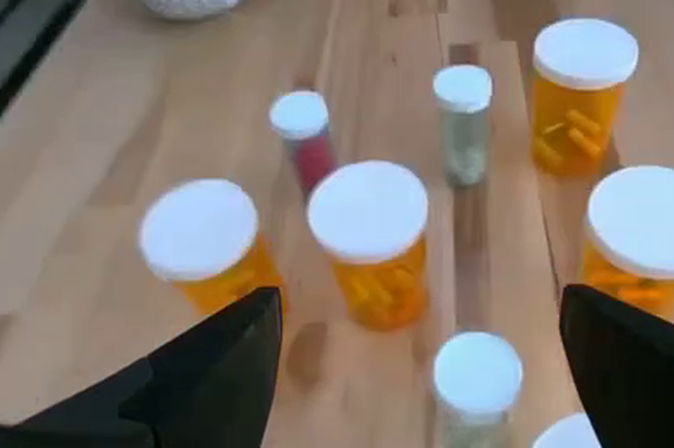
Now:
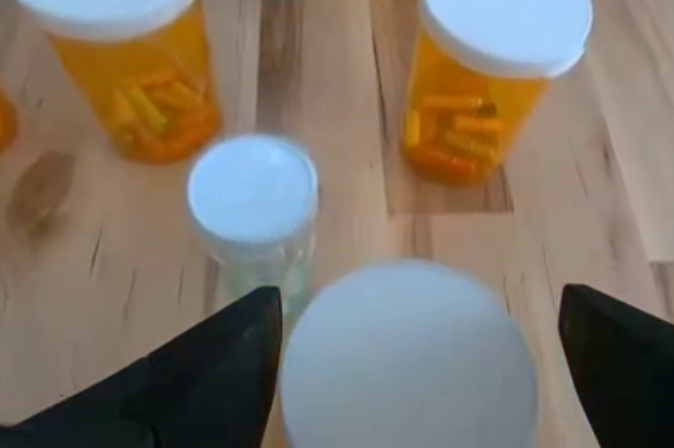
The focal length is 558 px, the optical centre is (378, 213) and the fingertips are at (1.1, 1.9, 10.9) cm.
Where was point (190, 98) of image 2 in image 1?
[409, 280]
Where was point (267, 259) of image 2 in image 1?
[488, 424]
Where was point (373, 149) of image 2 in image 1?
[551, 315]
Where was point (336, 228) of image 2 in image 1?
[530, 393]
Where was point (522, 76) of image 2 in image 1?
[672, 277]
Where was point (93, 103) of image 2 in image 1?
[341, 285]
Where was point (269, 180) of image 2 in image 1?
[490, 366]
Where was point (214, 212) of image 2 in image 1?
[452, 389]
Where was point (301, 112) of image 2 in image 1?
[491, 284]
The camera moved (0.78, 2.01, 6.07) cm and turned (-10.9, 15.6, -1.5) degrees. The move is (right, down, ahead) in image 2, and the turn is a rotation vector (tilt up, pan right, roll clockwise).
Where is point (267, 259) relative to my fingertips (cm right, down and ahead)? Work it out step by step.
In image 1: (488, 424)
Lens distortion: small
With the camera's turn undone = (488, 424) rotated by (10.9, -15.6, 1.5) degrees = (329, 308)
Shift in x = 329 - 267 = 62 px
Pixels from centre = 329 - 378 = -49 px
Depth = (focal length · move right - pixels from centre · move ahead) / shift = (558 · 0.78 - (-49) · 6.07) / 62 = (435.24 - (-297.43)) / 62 = 732.67 / 62 = 11.8 cm
Right of the camera = (x - centre x) · depth / focal length = (267 - 378) · 11.8 / 558 = -2.3 cm
Down from the camera = (y - centre y) · depth / focal length = (259 - 213) · 11.8 / 558 = 1.0 cm
From the fingertips = (right, down, depth) - fingertips = (-2.3, 1.0, 11.8) - (1.1, 1.9, 10.9) = (-3.4, -0.9, 0.9) cm
Between the fingers? maybe
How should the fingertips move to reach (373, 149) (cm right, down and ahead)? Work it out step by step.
In image 1: (551, 315)
Lens distortion: small
With the camera's turn undone = (551, 315) rotated by (10.9, -15.6, 1.5) degrees = (391, 207)
Shift in y = 207 - 149 = 58 px
Pixels from centre = 207 - 213 = -6 px
Depth = (focal length · move down - pixels from centre · move ahead) / shift = (558 · 2.01 - (-6) · 6.07) / 58 = (1121.58 - (-36.42)) / 58 = 1158 / 58 = 20.0 cm
Right of the camera = (x - centre x) · depth / focal length = (373 - 378) · 20.0 / 558 = -0.2 cm
Down from the camera = (y - centre y) · depth / focal length = (149 - 213) · 20.0 / 558 = -2.3 cm
From the fingertips = (right, down, depth) - fingertips = (-0.2, -2.3, 20.0) - (1.1, 1.9, 10.9) = (-1.3, -4.2, 9.1) cm
Between the fingers? no
